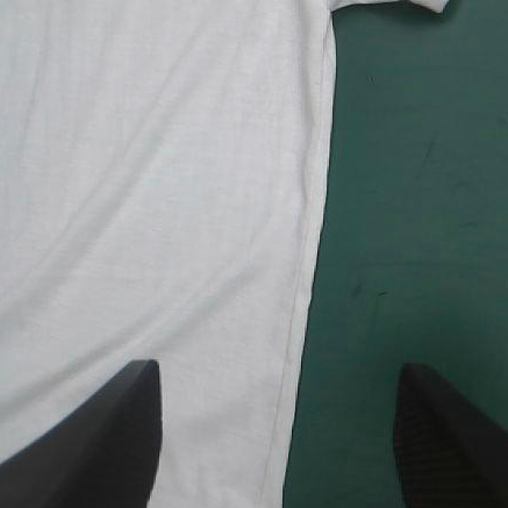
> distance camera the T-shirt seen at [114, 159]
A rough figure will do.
14 inches.
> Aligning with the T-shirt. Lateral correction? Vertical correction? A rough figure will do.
Left by 4 inches and up by 0 inches.
